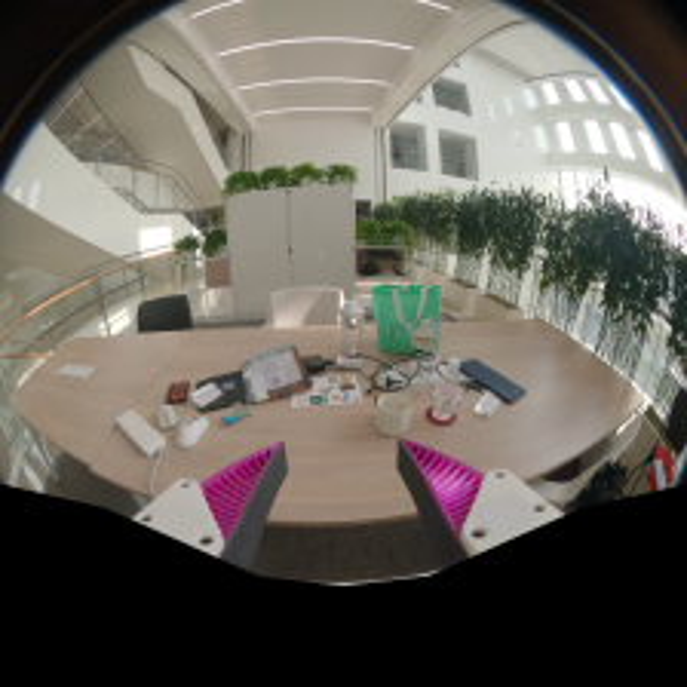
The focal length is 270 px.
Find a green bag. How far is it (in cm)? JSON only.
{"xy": [406, 317], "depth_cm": 95.3}
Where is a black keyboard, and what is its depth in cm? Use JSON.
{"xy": [507, 391], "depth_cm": 74.4}
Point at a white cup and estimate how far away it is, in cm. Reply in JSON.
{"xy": [391, 415], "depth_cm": 59.9}
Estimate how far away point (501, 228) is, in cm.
261.0
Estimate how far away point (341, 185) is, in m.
2.765
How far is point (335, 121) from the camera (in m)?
6.089
